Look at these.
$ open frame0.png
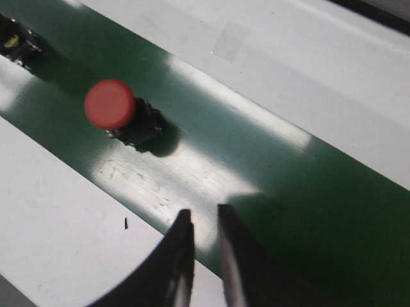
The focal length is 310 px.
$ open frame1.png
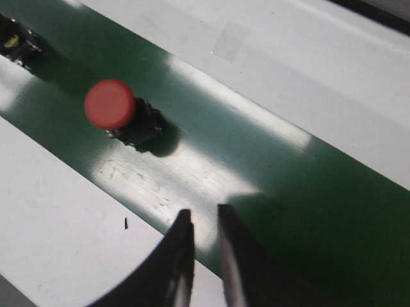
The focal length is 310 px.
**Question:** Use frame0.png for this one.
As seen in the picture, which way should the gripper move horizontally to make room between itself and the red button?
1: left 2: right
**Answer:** 2

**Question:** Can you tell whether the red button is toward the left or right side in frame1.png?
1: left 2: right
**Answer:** 1

